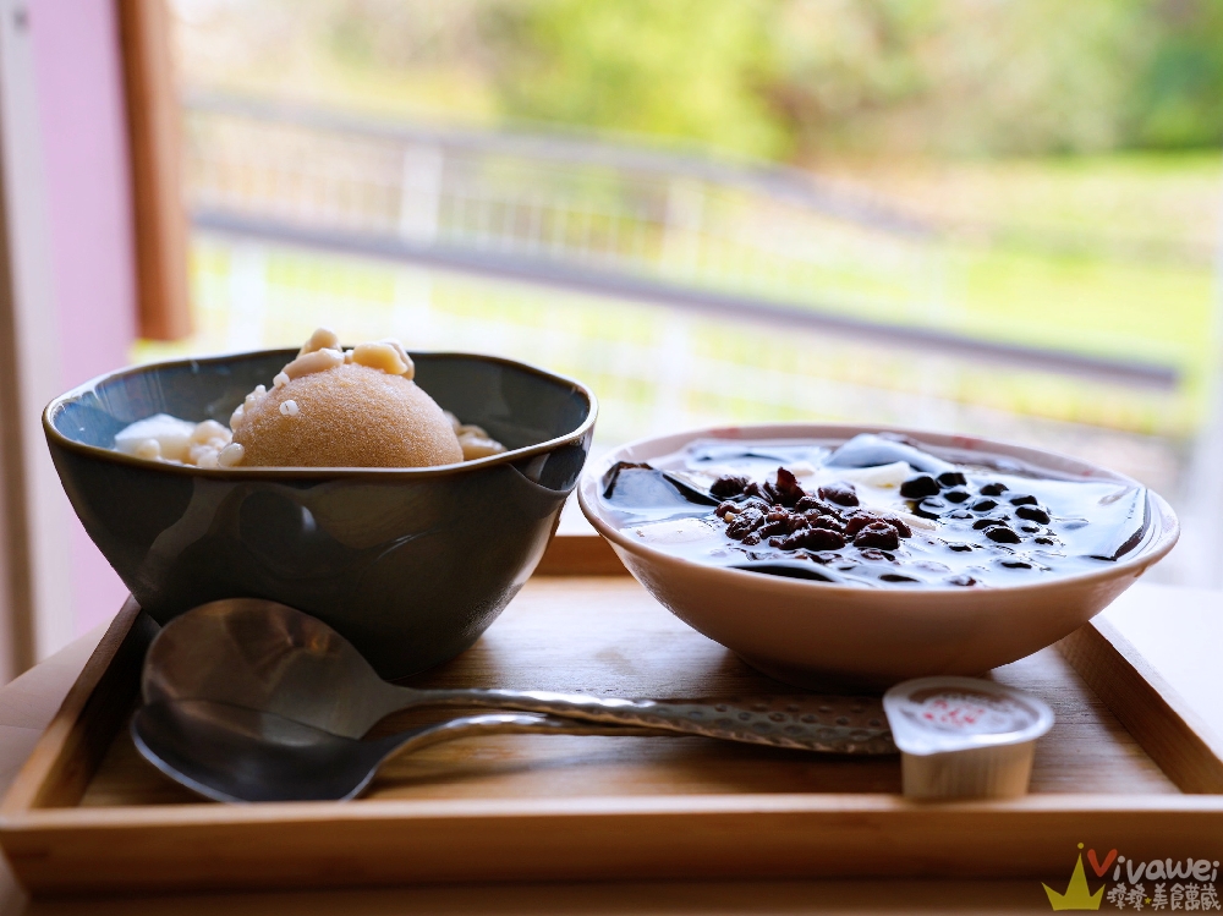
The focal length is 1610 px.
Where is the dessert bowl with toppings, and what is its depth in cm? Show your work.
Position in the image: (872, 547)
Edge pixels: (588, 517), (1161, 557)
Size in pixels = sqrt((1161 - 588)**2 + (557 - 517)**2) = 574 px
Real size ~ 15.5 cm
Distance = focal length * real size / size in pixels = 1610 * 15.5 / 574 = 43.5 cm
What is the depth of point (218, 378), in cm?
51.9
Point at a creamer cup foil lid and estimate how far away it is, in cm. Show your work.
Position in the image: (961, 714)
Edge pixels: (884, 711), (1052, 717)
Size in pixels = sqrt((1052 - 884)**2 + (717 - 711)**2) = 168 px
Real size ~ 4.0 cm
Distance = focal length * real size / size in pixels = 1610 * 4.0 / 168 = 38.3 cm
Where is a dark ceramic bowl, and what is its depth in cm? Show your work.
Position in the image: (332, 516)
Edge pixels: (67, 492), (557, 516)
Size in pixels = sqrt((557 - 67)**2 + (516 - 492)**2) = 491 px
Real size ~ 12.8 cm
Distance = focal length * real size / size in pixels = 1610 * 12.8 / 491 = 42.0 cm
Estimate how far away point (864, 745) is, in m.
0.404
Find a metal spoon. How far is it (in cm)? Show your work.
Position in the image: (357, 696)
Edge pixels: (149, 653), (889, 739)
Size in pixels = sqrt((889 - 149)**2 + (739 - 653)**2) = 745 px
Real size ~ 19.0 cm
Distance = focal length * real size / size in pixels = 1610 * 19.0 / 745 = 41.1 cm
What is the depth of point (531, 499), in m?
0.432
